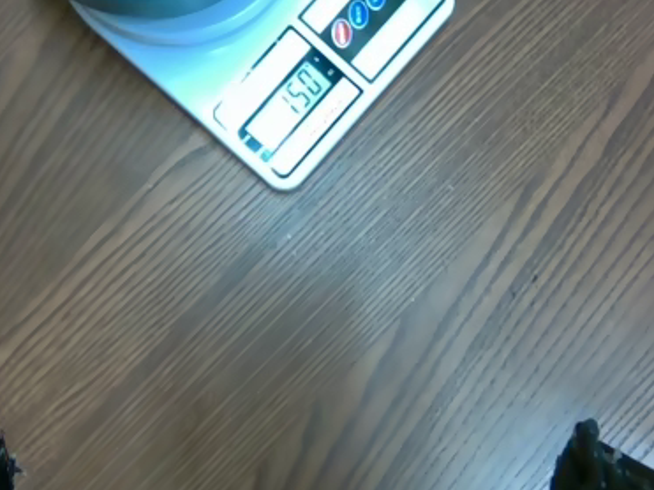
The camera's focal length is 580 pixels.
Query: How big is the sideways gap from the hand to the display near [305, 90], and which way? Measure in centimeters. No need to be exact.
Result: 1 centimetre right
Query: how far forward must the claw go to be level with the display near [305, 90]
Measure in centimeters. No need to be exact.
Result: 26 centimetres
